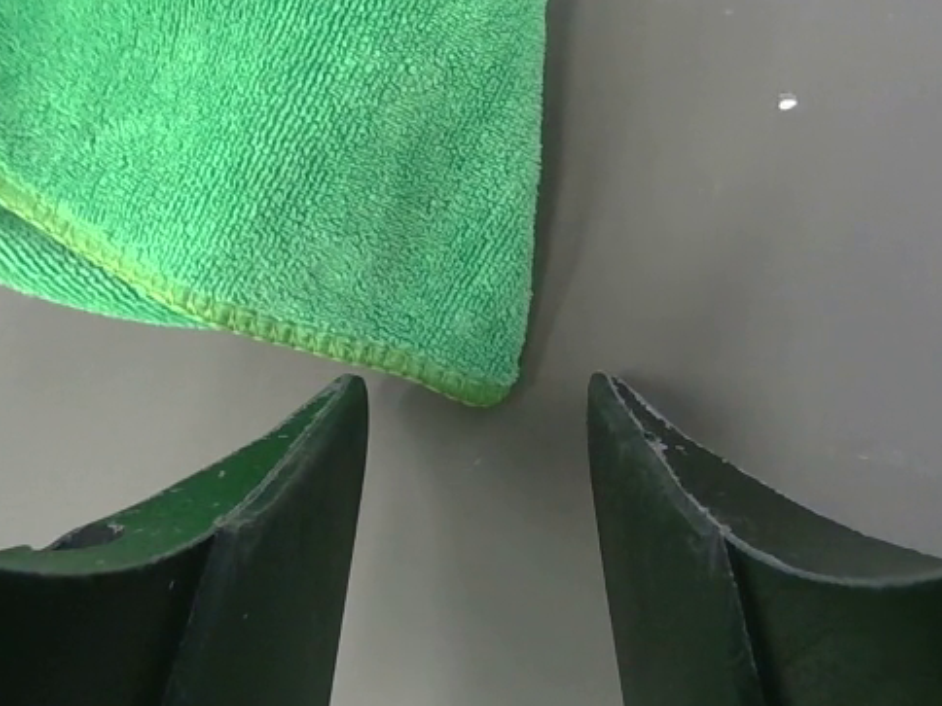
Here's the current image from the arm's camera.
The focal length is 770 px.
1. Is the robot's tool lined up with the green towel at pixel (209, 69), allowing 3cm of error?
no
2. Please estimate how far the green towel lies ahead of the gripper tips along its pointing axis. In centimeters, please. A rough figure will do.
about 3cm
